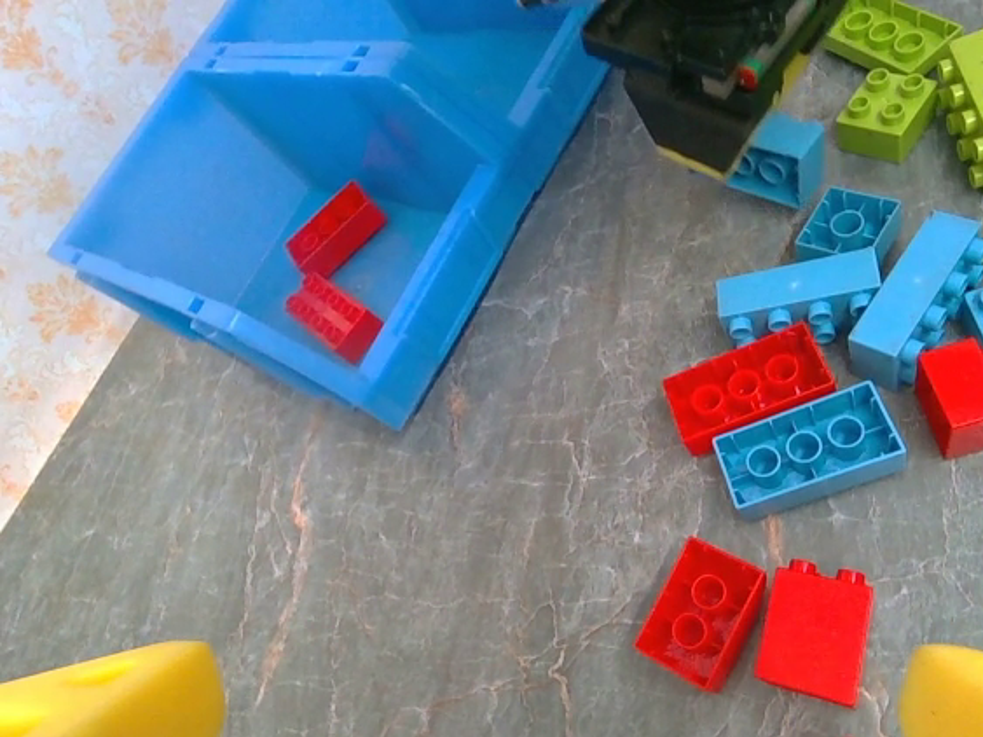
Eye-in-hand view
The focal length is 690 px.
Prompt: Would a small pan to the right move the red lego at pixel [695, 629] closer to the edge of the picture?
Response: No.

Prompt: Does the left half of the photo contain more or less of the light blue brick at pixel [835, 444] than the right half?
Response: Less.

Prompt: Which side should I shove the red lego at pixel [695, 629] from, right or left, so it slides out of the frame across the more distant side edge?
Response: Right.

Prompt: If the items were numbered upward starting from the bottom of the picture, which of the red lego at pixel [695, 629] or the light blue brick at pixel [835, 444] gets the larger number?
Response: The light blue brick.

